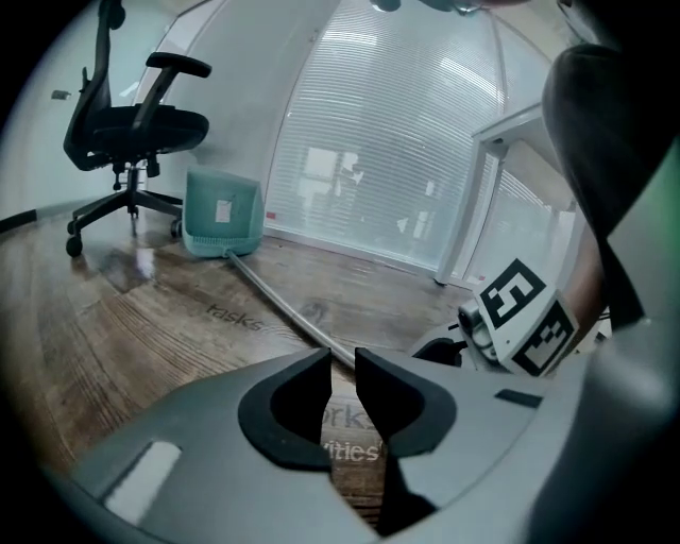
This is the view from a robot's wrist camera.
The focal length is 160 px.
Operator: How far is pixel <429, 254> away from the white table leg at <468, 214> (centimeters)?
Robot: About 26.7 centimeters.
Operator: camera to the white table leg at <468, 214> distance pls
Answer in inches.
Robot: About 22.8 inches.
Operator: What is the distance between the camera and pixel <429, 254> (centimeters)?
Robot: About 75.5 centimeters.
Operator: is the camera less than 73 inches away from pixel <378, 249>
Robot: Yes.
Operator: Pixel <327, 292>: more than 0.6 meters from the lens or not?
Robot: No.
